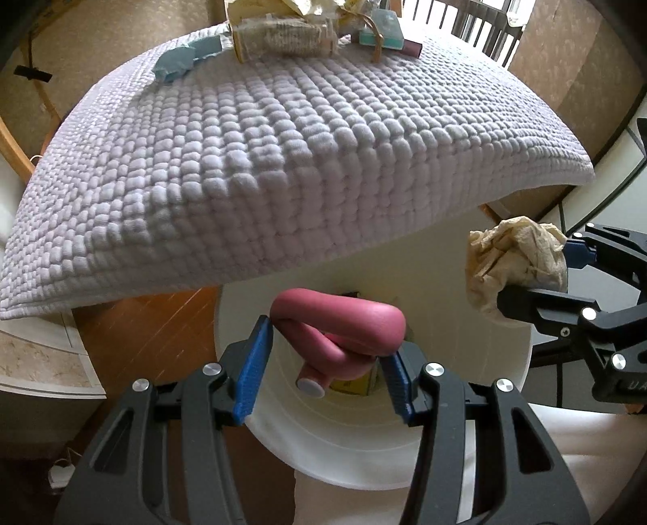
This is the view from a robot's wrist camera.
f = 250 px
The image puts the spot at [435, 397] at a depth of 0.06 metres.
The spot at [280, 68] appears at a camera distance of 0.14 metres.
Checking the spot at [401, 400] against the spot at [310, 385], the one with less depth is the spot at [401, 400].
